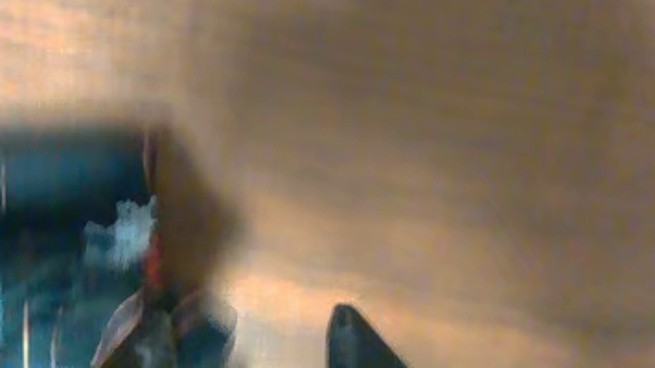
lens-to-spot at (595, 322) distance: 0.209m
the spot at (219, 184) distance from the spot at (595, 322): 0.130m
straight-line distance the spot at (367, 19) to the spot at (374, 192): 0.052m
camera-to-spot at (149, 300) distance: 0.168m
